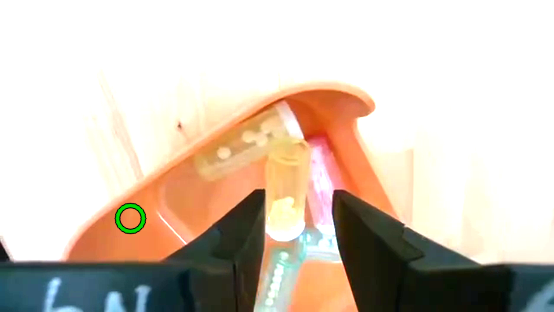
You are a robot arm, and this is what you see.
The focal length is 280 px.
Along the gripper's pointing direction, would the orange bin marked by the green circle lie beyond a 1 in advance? yes
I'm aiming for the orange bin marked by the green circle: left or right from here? left
